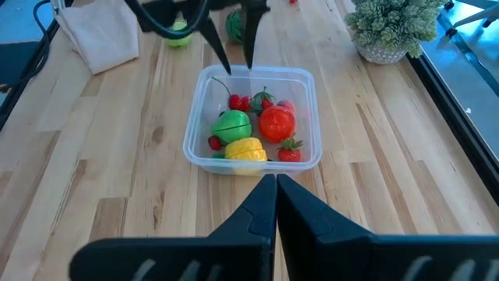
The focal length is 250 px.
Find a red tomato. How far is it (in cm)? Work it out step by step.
Position in the image: (276, 120)
Edges: (260, 132), (292, 115)
Size in the image = √((292 - 260)² + (132 - 115)²) = 36 px
True size ≈ 5.3 cm
Distance = focal length · true size / size in the image = 250 · 5.3 / 36 = 36.8 cm
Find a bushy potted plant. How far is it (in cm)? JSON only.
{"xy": [392, 23], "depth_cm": 40.1}
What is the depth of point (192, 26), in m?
0.24
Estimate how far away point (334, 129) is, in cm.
40.5
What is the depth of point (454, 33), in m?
1.97
